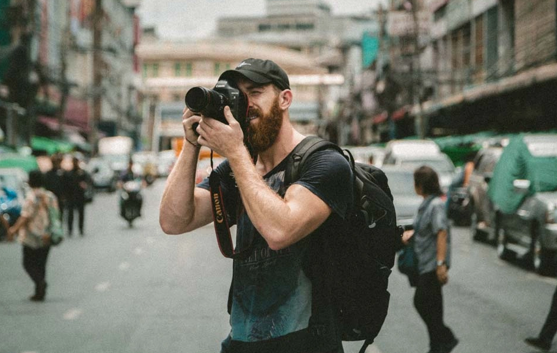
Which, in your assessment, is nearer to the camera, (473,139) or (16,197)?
(16,197)

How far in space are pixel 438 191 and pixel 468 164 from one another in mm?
14198

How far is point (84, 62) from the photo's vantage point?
74.0 meters

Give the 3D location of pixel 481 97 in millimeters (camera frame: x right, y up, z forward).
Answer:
(7413, 2869, 32370)

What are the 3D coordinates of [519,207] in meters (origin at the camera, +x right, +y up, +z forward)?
(3.91, -0.50, 14.43)

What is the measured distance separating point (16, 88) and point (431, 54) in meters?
23.8

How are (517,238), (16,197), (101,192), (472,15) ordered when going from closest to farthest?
(517,238), (16,197), (472,15), (101,192)

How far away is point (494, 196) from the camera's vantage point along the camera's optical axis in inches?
604

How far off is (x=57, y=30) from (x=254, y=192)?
59467 mm

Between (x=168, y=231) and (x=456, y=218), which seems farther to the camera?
(x=456, y=218)

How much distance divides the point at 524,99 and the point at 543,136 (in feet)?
51.8

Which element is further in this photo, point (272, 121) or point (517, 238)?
point (517, 238)

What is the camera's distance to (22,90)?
36.6 meters

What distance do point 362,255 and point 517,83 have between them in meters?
25.2

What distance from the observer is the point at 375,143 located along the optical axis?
73816 mm

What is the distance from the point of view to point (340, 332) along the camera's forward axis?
3.20 metres

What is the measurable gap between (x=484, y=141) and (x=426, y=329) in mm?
22117

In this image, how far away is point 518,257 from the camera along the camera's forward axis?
51.9ft

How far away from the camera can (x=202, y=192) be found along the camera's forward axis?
11.4 feet

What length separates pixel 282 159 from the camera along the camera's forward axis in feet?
10.7

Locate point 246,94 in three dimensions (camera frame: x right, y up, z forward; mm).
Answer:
(-110, 279, 3002)

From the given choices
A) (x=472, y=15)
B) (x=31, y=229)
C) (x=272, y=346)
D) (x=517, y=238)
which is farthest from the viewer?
(x=472, y=15)

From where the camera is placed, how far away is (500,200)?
1507 cm
